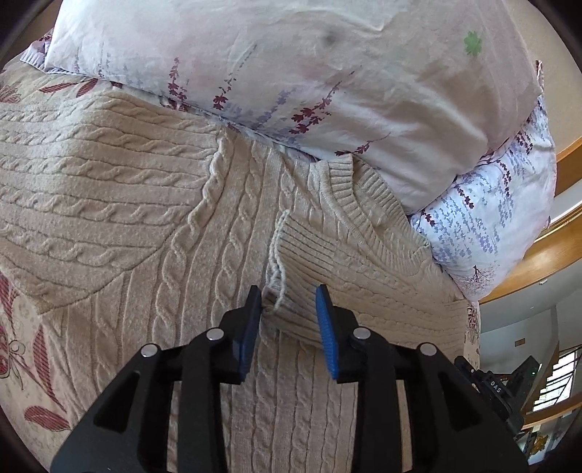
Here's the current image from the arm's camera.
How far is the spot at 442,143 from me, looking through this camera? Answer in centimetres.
The distance from the camera to the spot at 442,143 is 16.2 centimetres.
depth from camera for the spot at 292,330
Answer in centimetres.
The spot at 292,330 sits 13.0 centimetres from the camera.
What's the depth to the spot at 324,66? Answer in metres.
The distance between the lens and the spot at 324,66 is 0.105 metres.
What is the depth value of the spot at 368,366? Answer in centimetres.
From the viewpoint of this photo, the spot at 368,366 is 6.0 centimetres away.
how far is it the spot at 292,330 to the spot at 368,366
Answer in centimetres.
The spot at 292,330 and the spot at 368,366 are 7.6 centimetres apart.
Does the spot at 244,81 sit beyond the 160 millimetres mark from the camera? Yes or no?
No.
